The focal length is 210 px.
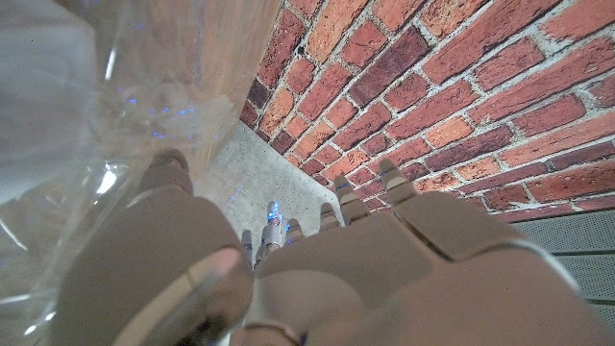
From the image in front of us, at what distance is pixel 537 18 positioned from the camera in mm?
309

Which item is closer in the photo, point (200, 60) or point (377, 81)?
point (200, 60)

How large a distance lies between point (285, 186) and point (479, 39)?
66.1cm

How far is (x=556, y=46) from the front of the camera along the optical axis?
32.5cm

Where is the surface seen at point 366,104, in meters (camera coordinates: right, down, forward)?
(0.154, -0.166, 0.519)

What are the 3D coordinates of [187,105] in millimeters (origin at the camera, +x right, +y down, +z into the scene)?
(-162, -95, 302)

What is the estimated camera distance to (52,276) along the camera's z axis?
0.780 ft

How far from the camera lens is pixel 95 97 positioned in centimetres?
15.4

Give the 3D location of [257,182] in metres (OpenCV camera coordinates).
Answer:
(-0.172, 0.012, 0.799)

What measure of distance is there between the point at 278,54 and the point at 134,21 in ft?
1.324

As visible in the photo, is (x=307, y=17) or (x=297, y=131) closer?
(x=307, y=17)

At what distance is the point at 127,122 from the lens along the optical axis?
203 mm

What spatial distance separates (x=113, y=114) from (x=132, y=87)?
26 millimetres

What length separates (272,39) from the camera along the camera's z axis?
1.602 feet

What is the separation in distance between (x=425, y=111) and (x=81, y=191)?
0.571 meters

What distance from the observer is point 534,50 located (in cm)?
33.6

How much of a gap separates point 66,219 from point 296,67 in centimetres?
47.0

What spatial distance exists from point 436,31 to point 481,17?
59 millimetres

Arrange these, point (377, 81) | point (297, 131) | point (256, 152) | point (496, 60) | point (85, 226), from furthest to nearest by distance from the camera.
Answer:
point (256, 152)
point (297, 131)
point (377, 81)
point (496, 60)
point (85, 226)

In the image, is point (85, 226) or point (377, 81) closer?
point (85, 226)

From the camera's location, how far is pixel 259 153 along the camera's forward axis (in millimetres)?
841

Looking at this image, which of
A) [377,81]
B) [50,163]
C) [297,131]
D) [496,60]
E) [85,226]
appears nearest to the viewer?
[50,163]

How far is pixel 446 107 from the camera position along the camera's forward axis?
17.73 inches
